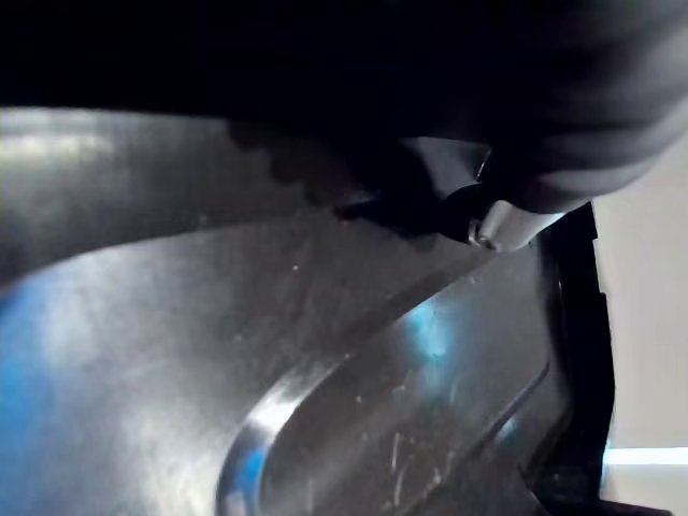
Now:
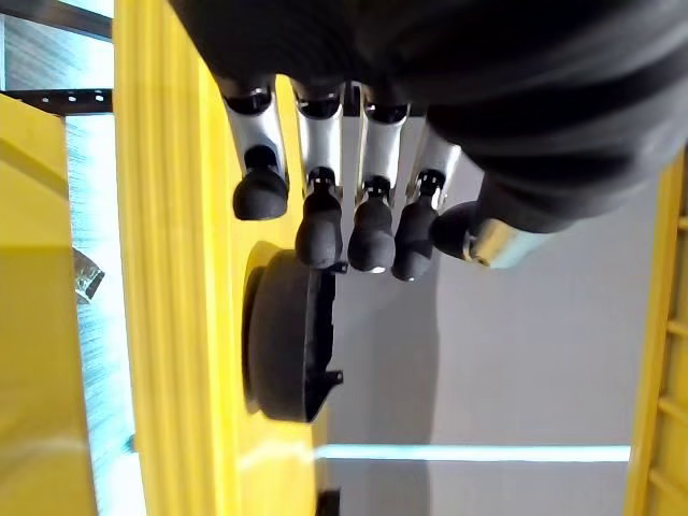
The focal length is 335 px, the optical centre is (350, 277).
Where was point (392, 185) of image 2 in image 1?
moved
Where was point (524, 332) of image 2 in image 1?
out of view
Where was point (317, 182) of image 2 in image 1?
moved
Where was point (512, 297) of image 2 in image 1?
out of view
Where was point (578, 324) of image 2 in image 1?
out of view
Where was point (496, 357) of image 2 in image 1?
out of view
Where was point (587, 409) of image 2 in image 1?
out of view
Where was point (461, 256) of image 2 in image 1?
on the gripper
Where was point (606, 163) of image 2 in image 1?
on the gripper
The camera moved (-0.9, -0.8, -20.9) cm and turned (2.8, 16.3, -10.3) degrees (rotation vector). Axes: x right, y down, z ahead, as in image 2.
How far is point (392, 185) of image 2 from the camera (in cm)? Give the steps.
In image 1: it moved, so can't triangulate
Depth ≈ 14.3 cm
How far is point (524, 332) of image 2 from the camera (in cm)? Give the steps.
In image 1: out of view, so can't triangulate
Depth ≈ 77.0 cm
